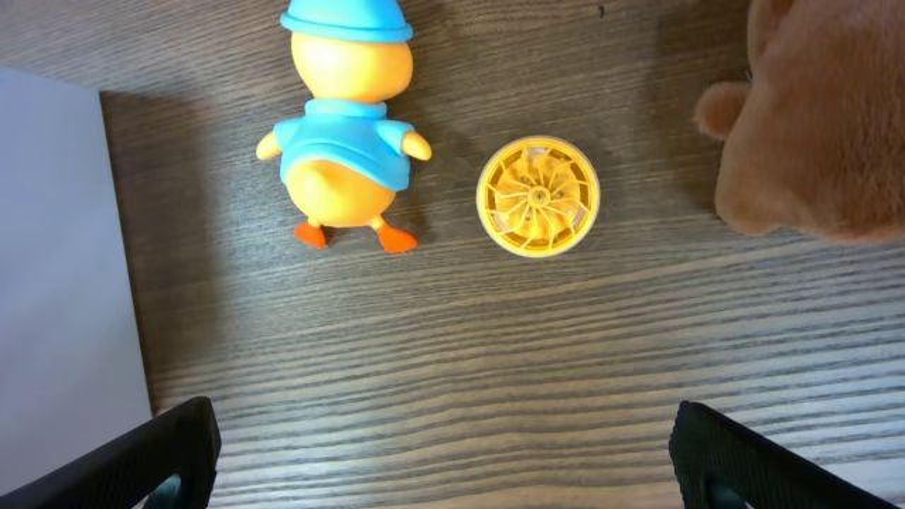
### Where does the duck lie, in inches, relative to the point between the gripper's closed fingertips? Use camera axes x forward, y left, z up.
(3.5, 1.6, 3.0)

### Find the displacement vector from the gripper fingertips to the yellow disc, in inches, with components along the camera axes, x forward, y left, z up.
(3.8, -1.5, 2.5)

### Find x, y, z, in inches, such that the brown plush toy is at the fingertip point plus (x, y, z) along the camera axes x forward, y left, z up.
(2.0, -4.6, 3.0)

